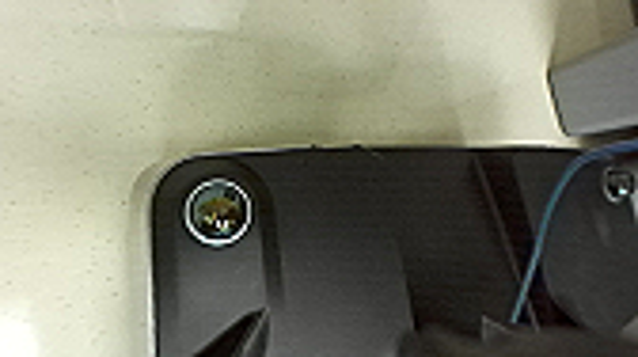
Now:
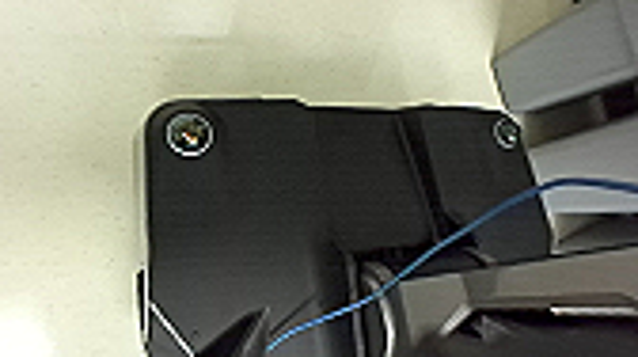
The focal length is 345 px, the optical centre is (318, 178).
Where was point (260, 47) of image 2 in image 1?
[287, 52]
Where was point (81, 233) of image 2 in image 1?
[59, 300]
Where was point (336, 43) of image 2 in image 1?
[376, 49]
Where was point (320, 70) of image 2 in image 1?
[358, 82]
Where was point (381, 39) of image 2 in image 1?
[428, 45]
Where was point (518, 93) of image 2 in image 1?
[579, 112]
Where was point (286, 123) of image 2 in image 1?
[353, 185]
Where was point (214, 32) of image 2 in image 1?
[232, 32]
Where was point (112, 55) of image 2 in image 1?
[101, 61]
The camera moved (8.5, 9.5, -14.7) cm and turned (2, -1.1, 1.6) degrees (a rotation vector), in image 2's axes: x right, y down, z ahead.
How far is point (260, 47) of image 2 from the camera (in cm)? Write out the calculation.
Same point in image 1: (287, 52)
Lens distortion: small
With the camera's turn undone = (287, 52) rotated by (-2, 1.1, -1.6) degrees = (291, 66)
Parallax in x = 291 − 260 = 31 px
Pixels from centre = 291 − 318 = -27 px
Depth = (focal length × move right − pixels from centre × move ahead) ÷ parallax = (345 × 8.5 − (-27) × (-14.7)) ÷ 31 = (2932.5 − 396.9) ÷ 31 = 2535.6 ÷ 31 = 81.8 cm
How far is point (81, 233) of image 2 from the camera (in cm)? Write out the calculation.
Same point in image 1: (59, 300)
Lens distortion: small
With the camera's turn undone = (59, 300) rotated by (-2, 1.1, -1.6) degrees = (70, 319)
Parallax in y = 319 − 233 = 86 px
Pixels from centre = 319 − 178 = 141 px
Depth = (focal length × move down − pixels from centre × move ahead) ÷ parallax = (345 × 9.5 − 141 × (-14.7)) ÷ 86 = (3277.5 − (-2072.7)) ÷ 86 = 5350.2 ÷ 86 = 62.2 cm
